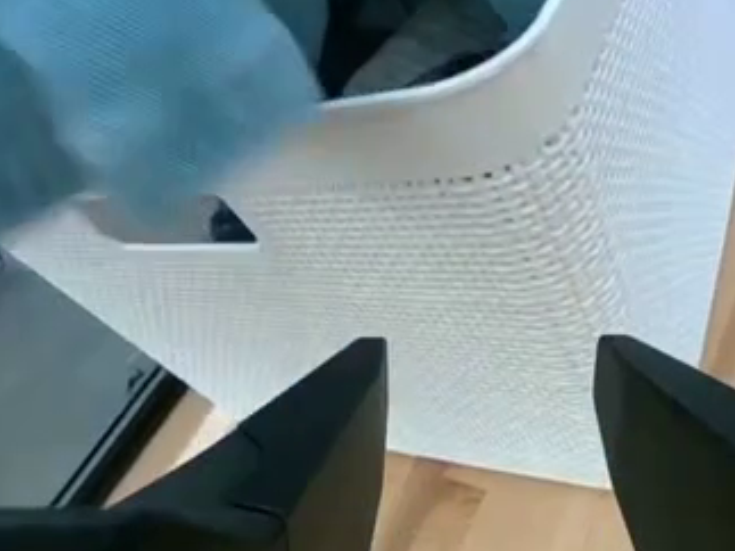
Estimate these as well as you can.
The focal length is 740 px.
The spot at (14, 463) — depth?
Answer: 1894 millimeters
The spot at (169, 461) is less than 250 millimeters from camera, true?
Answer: no
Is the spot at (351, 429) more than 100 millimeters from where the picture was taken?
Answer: no
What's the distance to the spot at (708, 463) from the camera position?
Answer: 69 millimeters
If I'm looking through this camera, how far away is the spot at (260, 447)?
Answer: 72 millimeters
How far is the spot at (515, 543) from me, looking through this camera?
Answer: 327 millimeters
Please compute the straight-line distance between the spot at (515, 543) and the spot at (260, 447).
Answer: 285 millimeters
